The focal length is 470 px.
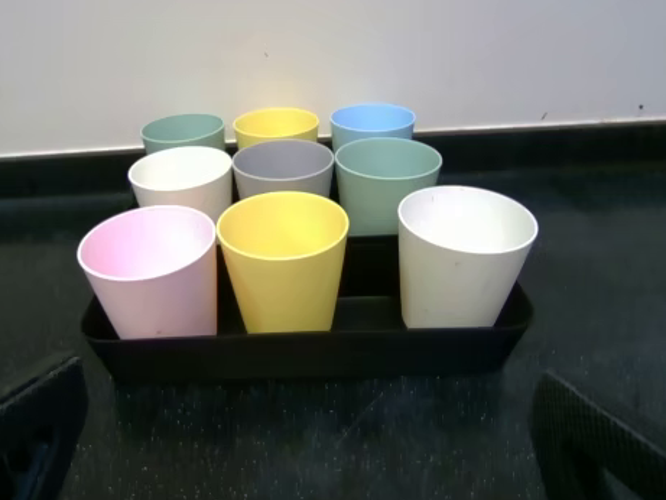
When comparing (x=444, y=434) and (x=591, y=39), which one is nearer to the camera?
(x=444, y=434)

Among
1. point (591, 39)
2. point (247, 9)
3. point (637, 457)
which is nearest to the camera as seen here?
point (637, 457)

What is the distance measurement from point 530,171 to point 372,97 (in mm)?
204

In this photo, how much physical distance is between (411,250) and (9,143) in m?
0.447

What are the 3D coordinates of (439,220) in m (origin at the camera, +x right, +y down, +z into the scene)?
(0.067, -0.019, 0.307)

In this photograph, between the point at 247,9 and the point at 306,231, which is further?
the point at 247,9

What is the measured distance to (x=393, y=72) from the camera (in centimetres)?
49.0

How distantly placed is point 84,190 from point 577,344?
0.481m

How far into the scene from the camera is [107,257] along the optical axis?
26.2 cm

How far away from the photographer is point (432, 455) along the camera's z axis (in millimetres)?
252

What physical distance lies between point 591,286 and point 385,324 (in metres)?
0.168

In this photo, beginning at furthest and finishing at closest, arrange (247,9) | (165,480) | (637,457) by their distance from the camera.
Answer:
(247,9) → (165,480) → (637,457)

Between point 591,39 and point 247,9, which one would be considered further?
point 591,39

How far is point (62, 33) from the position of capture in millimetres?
417

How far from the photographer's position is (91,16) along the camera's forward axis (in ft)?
1.358

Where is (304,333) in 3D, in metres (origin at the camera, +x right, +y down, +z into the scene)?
(-0.017, 0.047, 0.265)

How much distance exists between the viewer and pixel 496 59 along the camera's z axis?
50.2cm

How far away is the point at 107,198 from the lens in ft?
1.607

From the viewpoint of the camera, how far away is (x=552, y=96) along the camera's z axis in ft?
1.755

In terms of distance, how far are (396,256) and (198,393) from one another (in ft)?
0.533

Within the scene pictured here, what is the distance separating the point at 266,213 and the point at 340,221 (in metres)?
0.050

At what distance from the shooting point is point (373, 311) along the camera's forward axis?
1.120 feet

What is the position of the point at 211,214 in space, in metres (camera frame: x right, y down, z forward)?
(-0.090, -0.026, 0.337)
